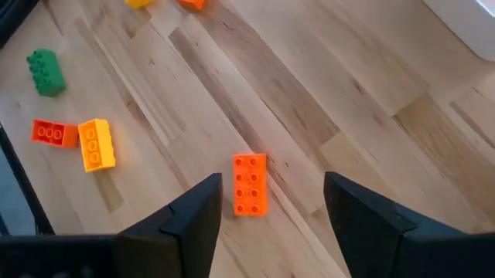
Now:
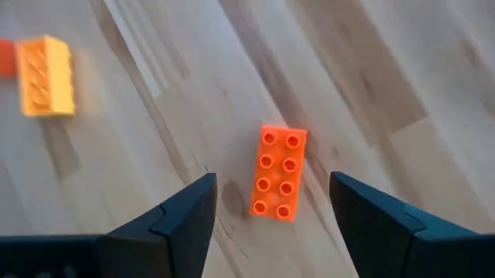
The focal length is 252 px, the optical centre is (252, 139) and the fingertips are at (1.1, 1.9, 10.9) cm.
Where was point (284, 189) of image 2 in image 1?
[253, 194]
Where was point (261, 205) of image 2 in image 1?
[240, 207]
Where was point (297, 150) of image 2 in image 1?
[257, 167]
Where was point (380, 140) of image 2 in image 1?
[314, 152]
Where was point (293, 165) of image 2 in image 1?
[256, 177]
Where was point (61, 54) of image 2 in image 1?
[104, 128]
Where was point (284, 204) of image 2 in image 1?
[254, 204]
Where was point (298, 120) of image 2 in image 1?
[259, 147]
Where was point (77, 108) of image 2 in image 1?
[117, 161]
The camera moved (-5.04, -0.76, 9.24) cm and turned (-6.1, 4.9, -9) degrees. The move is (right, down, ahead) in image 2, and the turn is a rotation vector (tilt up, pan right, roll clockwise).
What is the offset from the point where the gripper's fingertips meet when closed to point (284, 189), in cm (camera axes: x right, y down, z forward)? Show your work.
Same point in image 1: (253, 194)
Lens distortion: small
With the camera's turn undone = (253, 194) rotated by (6.1, -4.9, 9) degrees = (225, 165)
Shift in x = 225 − 284 = -59 px
Pixels from centre = 225 − 252 = -27 px
Depth = (focal length × move right − pixels from centre × move ahead) / shift = (252 × (-5.04) − (-27) × 9.24) / (-59) = (-1270.08 − (-249.48)) / (-59) = -1020.6 / (-59) = 17.3 cm
Right of the camera = (x − centre x) × depth / focal length = (284 − 252) × 17.3 / 252 = 2.2 cm
Down from the camera = (y − centre y) × depth / focal length = (189 − 139) × 17.3 / 252 = 3.4 cm
From the fingertips = (right, down, depth) − fingertips = (2.2, 3.4, 17.3) − (1.1, 1.9, 10.9) = (1.1, 1.5, 6.4) cm
Would the fingertips close on that exact spot? no
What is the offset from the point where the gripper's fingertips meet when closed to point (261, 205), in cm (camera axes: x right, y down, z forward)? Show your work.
Same point in image 1: (240, 207)
Lens distortion: small
With the camera's turn undone = (240, 207) rotated by (6.1, -4.9, 9) degrees = (211, 175)
Shift in x = 211 − 261 = -50 px
Pixels from centre = 211 − 252 = -41 px
Depth = (focal length × move right − pixels from centre × move ahead) / shift = (252 × (-5.04) − (-41) × 9.24) / (-50) = (-1270.08 − (-378.84)) / (-50) = -891.24 / (-50) = 17.8 cm
Right of the camera = (x − centre x) × depth / focal length = (261 − 252) × 17.8 / 252 = 0.6 cm
Down from the camera = (y − centre y) × depth / focal length = (205 − 139) × 17.8 / 252 = 4.7 cm
From the fingertips = (right, down, depth) − fingertips = (0.6, 4.7, 17.8) − (1.1, 1.9, 10.9) = (-0.5, 2.8, 6.9) cm
Would the fingertips close on that exact spot? no
